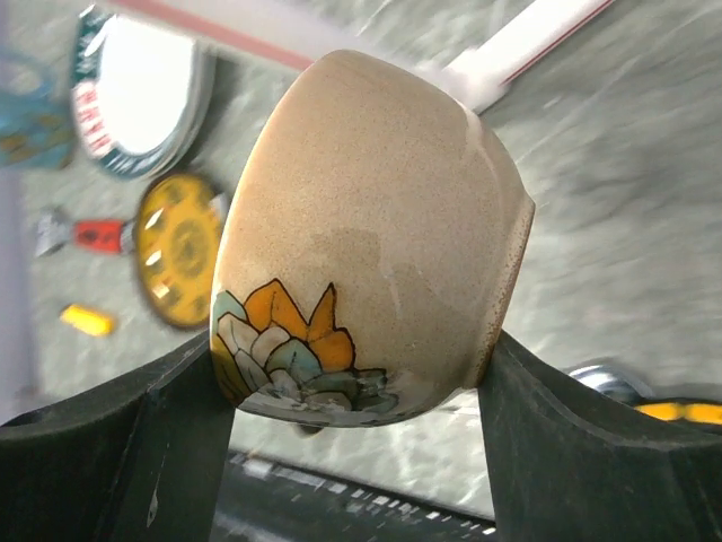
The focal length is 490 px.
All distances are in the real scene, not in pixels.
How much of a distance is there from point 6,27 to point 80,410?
32.93 inches

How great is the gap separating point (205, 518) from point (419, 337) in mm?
67

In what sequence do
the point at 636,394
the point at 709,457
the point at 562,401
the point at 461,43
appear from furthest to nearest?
the point at 461,43 > the point at 636,394 > the point at 562,401 > the point at 709,457

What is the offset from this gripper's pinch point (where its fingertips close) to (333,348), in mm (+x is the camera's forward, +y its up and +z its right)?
(-39, 1, -6)

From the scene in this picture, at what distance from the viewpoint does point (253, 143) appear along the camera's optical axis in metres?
0.415

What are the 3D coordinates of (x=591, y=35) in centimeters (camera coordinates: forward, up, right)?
(25.7, 12.7, 12.4)

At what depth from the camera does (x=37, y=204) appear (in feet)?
2.182

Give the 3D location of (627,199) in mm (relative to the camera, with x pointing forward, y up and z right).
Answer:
(252, 38, 141)

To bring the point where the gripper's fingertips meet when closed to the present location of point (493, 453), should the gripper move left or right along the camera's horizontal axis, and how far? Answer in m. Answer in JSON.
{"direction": "right", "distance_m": 0.034}

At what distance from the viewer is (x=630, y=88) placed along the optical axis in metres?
0.248

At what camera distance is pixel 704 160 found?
23.1 cm

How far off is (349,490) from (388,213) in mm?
328

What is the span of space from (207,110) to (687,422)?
1.399ft

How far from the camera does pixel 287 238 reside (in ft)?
0.343

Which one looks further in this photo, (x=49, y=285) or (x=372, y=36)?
(x=49, y=285)

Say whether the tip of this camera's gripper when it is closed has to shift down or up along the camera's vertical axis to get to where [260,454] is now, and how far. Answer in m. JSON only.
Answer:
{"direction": "down", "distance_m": 0.145}

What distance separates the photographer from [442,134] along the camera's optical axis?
0.112 meters

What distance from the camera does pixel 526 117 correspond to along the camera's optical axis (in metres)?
0.281

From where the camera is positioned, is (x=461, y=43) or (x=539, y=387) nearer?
(x=539, y=387)

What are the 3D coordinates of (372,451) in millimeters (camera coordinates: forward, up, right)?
(363, -133, 9)

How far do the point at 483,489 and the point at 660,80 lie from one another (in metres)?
0.258

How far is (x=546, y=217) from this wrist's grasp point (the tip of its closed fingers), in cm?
17.4

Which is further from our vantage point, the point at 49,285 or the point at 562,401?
the point at 49,285

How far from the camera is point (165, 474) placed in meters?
0.094

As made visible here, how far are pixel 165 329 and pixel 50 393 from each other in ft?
1.013

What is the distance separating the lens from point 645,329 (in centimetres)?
25.1

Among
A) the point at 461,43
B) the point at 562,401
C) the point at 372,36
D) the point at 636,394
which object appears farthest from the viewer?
the point at 372,36
